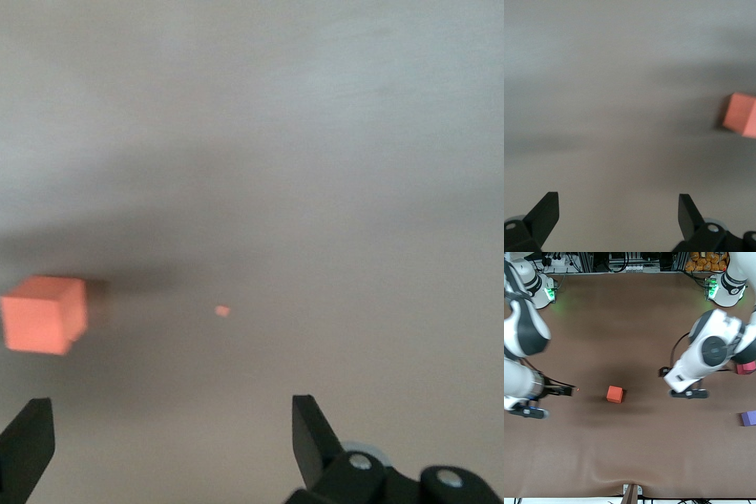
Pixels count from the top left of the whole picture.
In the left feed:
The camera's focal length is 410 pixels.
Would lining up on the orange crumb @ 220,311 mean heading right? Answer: yes
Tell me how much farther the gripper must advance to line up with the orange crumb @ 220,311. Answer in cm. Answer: ~27.5 cm
